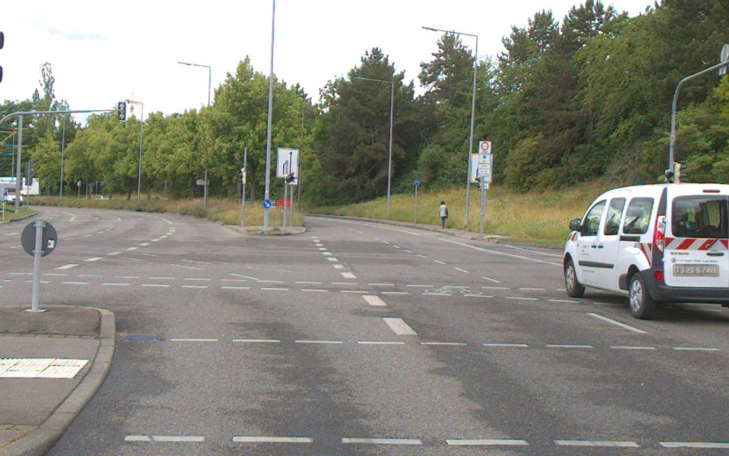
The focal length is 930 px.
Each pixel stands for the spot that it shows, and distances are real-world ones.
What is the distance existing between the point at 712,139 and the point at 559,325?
41490 millimetres

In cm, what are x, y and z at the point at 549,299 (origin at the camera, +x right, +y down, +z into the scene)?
(298, 110, 1532)

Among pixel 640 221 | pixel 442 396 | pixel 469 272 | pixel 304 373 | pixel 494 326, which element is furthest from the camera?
pixel 469 272

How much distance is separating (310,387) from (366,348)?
6.64 feet

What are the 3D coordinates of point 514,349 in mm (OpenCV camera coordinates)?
(1561, 1208, 9910)

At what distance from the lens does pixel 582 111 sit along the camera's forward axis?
69941mm

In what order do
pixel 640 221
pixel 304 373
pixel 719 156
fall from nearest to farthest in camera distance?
pixel 304 373 < pixel 640 221 < pixel 719 156

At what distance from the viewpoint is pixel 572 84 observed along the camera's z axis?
238 ft

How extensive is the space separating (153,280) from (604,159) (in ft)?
179

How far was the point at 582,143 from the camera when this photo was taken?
231 feet

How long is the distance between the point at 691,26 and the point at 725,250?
4578 cm

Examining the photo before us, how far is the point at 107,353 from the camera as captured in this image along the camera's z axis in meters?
8.93

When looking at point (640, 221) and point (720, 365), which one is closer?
point (720, 365)

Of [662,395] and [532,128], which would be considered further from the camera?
[532,128]

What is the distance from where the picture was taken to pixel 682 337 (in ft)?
36.7

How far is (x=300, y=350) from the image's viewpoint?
959 cm

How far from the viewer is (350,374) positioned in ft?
27.1

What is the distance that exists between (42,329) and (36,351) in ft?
4.48

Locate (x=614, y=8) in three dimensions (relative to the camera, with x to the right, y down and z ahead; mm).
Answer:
(18488, -15467, 69947)

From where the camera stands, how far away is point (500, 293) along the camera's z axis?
644 inches

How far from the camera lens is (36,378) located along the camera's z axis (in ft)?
24.7

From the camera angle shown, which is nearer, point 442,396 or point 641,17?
point 442,396

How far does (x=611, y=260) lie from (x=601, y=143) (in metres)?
57.9
